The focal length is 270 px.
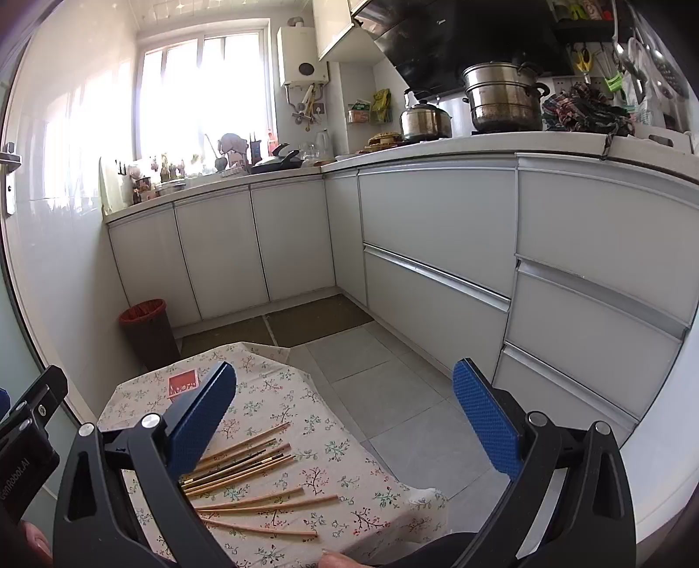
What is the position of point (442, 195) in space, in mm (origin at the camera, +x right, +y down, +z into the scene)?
(265, -255, 667)

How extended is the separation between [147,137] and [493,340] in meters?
2.343

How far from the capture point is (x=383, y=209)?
96.2 centimetres

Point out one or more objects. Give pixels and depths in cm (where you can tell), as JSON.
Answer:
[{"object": "holder", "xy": [184, 385]}, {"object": "chopsticks", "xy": [249, 473], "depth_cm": 36.7}]

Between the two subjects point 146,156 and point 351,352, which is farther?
point 146,156

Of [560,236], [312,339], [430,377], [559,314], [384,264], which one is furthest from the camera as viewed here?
[312,339]

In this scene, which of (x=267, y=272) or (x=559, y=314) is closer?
(x=559, y=314)

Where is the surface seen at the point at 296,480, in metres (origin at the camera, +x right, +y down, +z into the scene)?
(-0.082, 0.321, 0.364)

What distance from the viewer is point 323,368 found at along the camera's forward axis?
1.060 metres

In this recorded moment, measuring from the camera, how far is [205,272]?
1273 mm

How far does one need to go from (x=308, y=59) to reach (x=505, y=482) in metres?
2.446

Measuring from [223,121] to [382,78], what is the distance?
1195 mm

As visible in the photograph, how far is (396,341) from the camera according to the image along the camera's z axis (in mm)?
1180

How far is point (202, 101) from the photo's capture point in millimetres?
1441

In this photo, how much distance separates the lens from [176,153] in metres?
1.483

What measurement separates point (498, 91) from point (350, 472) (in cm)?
100.3

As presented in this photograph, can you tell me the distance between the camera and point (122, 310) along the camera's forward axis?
1.014 m

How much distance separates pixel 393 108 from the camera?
4.834 ft
